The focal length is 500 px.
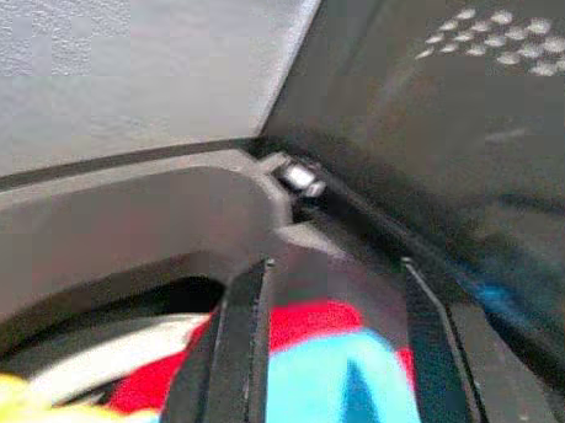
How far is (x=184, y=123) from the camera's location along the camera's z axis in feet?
1.821

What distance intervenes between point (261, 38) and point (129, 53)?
0.159 meters

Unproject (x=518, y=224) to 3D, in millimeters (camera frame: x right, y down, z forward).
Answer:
(136, 7, 284)

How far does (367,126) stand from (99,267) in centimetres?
19.2

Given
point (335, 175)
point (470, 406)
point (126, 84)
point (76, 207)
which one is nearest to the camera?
point (470, 406)

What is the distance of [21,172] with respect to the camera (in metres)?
0.235

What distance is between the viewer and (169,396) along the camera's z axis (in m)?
0.074

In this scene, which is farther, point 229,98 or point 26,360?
point 229,98

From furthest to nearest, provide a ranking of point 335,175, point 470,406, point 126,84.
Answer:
point 126,84 > point 335,175 > point 470,406

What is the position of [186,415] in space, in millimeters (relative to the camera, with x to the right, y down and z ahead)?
(-14, 29, 71)

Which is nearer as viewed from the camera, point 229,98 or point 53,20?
point 53,20

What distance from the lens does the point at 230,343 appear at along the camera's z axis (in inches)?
3.13

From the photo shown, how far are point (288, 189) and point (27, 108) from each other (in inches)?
9.87

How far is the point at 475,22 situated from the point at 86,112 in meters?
0.350

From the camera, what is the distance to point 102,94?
468 millimetres

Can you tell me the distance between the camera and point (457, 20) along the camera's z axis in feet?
0.952

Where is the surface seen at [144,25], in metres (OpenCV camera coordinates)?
(-0.127, -0.171, 0.455)

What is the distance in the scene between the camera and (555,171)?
268mm

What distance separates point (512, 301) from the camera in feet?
0.950

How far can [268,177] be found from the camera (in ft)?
1.138

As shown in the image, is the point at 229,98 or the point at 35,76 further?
the point at 229,98

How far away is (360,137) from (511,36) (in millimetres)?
109

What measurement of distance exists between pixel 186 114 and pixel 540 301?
0.402 meters
